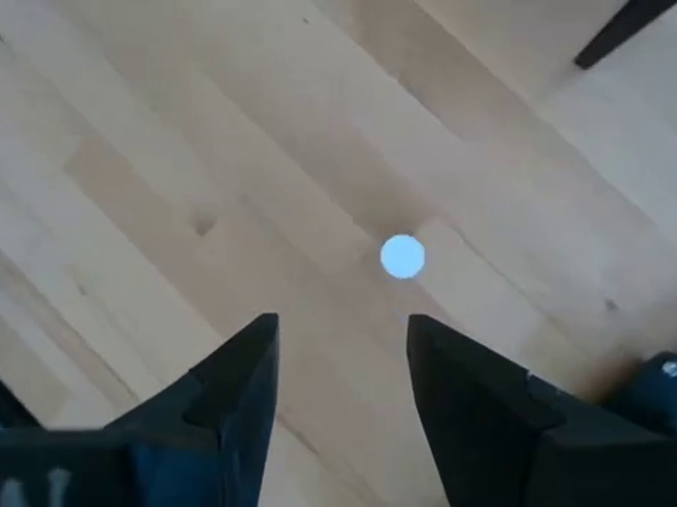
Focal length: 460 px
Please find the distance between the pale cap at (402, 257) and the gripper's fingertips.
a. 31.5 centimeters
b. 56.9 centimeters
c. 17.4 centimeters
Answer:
c. 17.4 centimeters
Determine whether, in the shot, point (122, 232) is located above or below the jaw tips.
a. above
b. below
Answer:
a. above
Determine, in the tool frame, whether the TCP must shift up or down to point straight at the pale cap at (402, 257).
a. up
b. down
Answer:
b. down
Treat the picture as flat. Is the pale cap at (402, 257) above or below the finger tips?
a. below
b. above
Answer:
b. above
